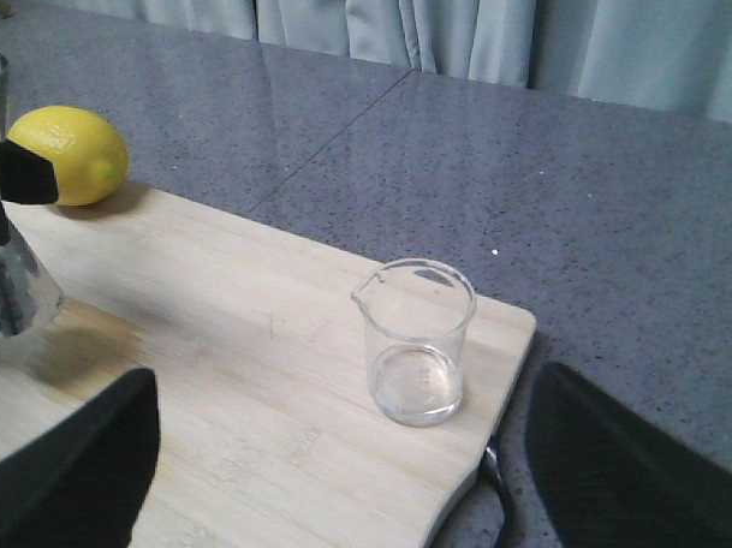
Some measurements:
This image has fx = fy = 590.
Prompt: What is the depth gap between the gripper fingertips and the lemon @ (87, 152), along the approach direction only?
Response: Roughly 10.9 in.

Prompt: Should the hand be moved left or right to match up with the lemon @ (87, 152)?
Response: Left, as far as I can tell.

